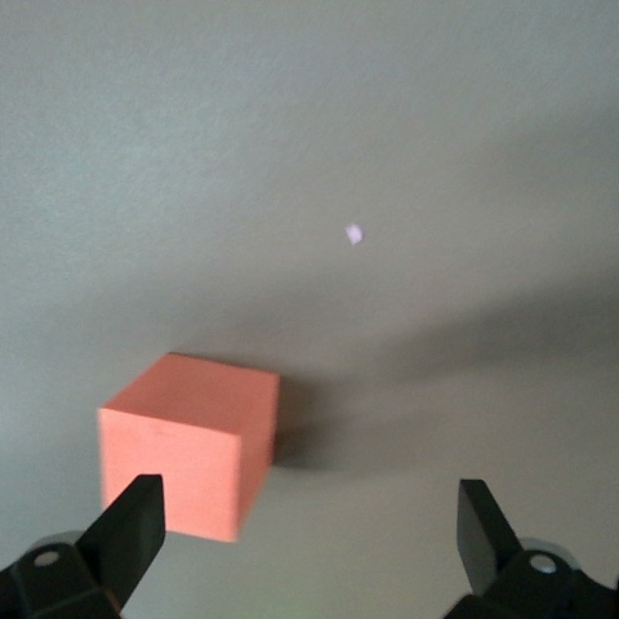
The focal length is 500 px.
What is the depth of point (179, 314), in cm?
25.9
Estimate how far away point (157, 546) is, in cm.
14.7
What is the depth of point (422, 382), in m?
0.251
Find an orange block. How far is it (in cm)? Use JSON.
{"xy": [187, 445], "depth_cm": 21.3}
